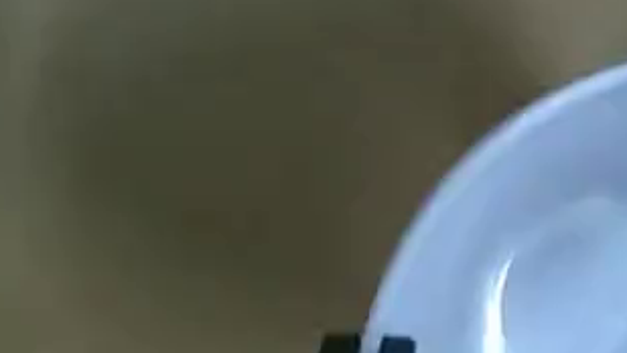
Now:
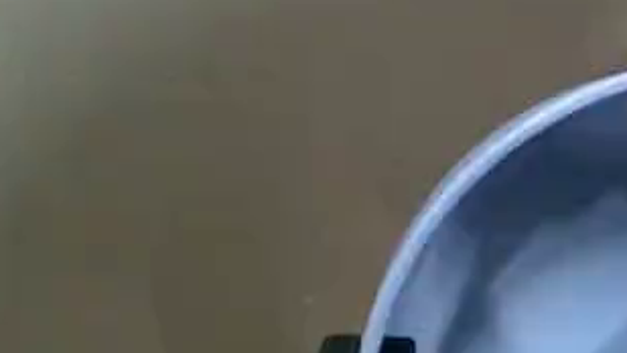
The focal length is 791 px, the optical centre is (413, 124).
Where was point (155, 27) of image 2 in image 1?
[314, 56]
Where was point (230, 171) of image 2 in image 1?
[371, 167]
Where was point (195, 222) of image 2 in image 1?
[344, 208]
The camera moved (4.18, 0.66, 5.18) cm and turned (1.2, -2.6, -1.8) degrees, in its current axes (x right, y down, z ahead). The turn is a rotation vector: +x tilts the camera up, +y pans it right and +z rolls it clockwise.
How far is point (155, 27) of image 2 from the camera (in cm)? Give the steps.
Same point in image 1: (314, 56)
Lens distortion: small
Corrected for the turn = (314, 56) rotated by (-1.2, 2.6, 1.8) degrees = (352, 70)
Parallax in x = 352 - 155 = 197 px
Pixels from centre = 352 - 413 = -61 px
Depth = (focal length * move right - pixels from centre * move ahead) / parallax = (791 * 4.18 - (-61) * 5.18) / 197 = (3306.38 - (-315.98)) / 197 = 3622.36 / 197 = 18.4 cm
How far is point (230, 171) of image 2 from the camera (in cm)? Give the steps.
Same point in image 1: (371, 167)
Lens distortion: small
Corrected for the turn = (371, 167) rotated by (-1.2, 2.6, 1.8) degrees = (405, 183)
Parallax in x = 405 - 230 = 175 px
Pixels from centre = 405 - 413 = -8 px
Depth = (focal length * move right - pixels from centre * move ahead) / parallax = (791 * 4.18 - (-8) * 5.18) / 175 = (3306.38 - (-41.44)) / 175 = 3347.82 / 175 = 19.1 cm
